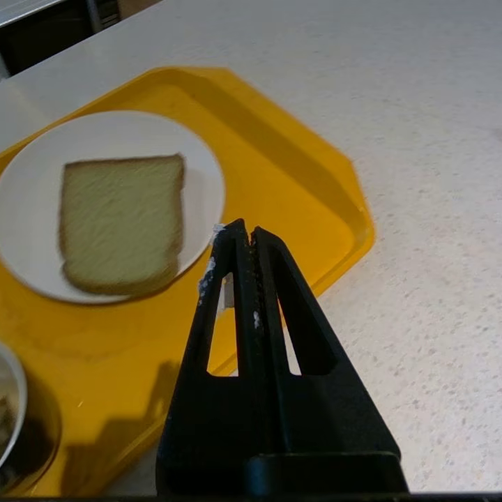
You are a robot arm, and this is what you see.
The bread is roughly 10.2 cm across.
